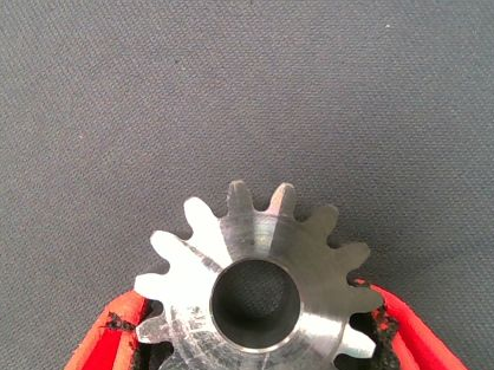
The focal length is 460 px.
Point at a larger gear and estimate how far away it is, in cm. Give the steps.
Location: (266, 362)
Edge pixels: (163, 310), (380, 299)
Apparent size = sqrt((380 - 163)^2 + (310 - 299)^2) = 217 px
Real size ≈ 3.7 cm
Depth = focal length * real size / apparent size = 460 * 3.7 / 217 = 7.8 cm
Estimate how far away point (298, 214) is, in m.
0.10
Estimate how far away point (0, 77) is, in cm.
10.4
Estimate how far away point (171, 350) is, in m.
0.09
